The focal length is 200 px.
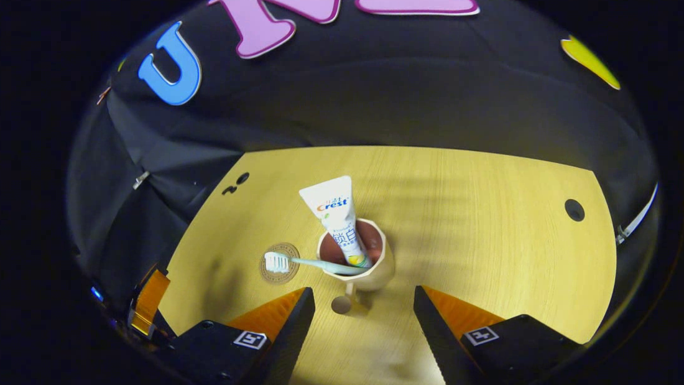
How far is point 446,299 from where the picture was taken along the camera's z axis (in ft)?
0.327

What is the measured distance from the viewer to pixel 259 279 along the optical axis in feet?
1.051

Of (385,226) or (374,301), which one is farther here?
(385,226)

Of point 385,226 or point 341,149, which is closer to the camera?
point 385,226

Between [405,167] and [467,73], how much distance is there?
0.240 meters

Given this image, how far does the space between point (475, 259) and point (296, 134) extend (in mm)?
476

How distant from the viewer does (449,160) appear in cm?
35.7

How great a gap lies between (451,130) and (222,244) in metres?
0.583

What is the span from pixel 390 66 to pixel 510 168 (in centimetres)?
30.6

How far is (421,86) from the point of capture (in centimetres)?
24.8

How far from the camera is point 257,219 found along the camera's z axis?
437 millimetres

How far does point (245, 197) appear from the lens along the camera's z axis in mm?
520

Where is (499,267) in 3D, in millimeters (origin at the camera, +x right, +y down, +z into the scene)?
(213, 115, 192)

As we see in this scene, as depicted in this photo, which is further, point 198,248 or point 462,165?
point 198,248

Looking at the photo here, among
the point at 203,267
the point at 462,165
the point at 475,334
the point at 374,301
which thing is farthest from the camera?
the point at 203,267

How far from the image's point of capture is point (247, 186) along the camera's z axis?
0.555 metres

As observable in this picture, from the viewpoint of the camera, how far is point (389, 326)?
0.200m

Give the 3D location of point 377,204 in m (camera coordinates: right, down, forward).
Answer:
(0.062, 0.025, 0.347)

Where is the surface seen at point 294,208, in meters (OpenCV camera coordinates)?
(-0.101, 0.038, 0.415)

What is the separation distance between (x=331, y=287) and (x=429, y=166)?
12.06 inches

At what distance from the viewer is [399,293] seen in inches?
9.04

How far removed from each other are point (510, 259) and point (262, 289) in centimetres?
40.7

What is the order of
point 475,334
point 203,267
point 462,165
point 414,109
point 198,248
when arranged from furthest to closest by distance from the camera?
point 198,248
point 203,267
point 462,165
point 414,109
point 475,334
